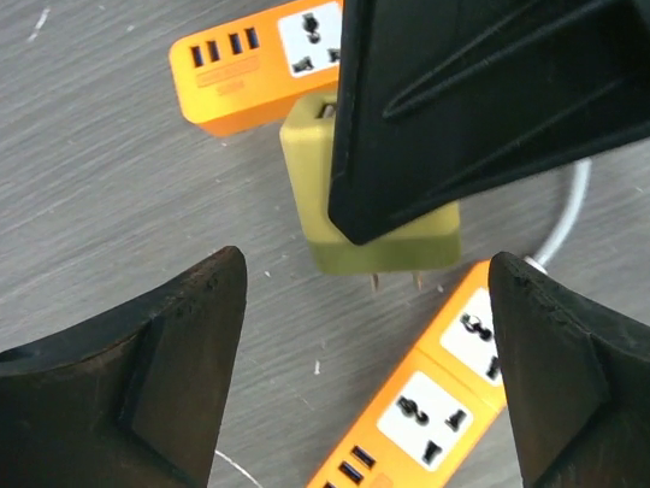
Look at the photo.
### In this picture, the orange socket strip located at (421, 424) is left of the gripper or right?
right

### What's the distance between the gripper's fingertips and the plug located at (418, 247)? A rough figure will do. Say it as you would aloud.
two centimetres

